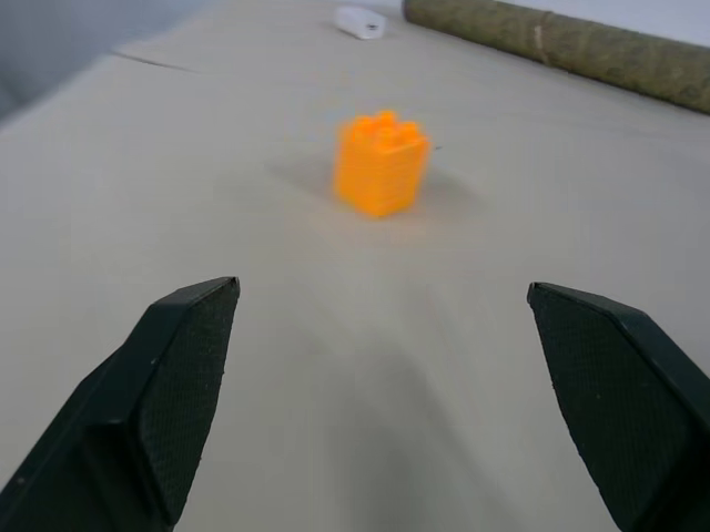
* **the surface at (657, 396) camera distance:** 6.3 cm.
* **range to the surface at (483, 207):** 21.1 cm.
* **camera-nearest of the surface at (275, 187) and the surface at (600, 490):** The surface at (600, 490).
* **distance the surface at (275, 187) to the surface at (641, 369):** 17.1 cm.
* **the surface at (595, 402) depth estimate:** 7.6 cm.
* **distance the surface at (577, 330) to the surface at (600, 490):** 2.7 cm.
